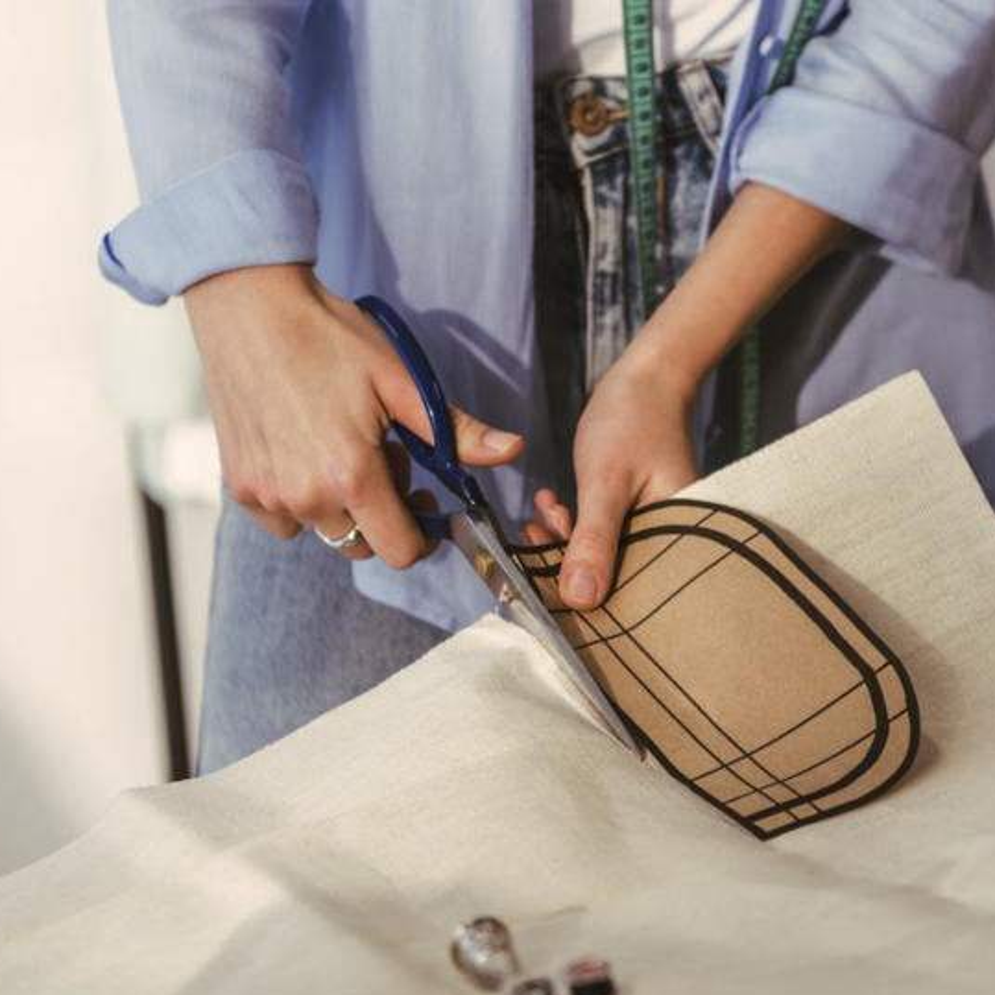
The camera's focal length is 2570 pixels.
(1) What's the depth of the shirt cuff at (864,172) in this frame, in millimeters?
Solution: approx. 1260 millimeters
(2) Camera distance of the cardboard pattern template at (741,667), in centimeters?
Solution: approx. 106.1 centimeters
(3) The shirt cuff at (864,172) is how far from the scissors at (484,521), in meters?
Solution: approx. 0.297 meters
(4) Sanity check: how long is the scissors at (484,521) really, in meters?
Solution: approx. 0.225 meters
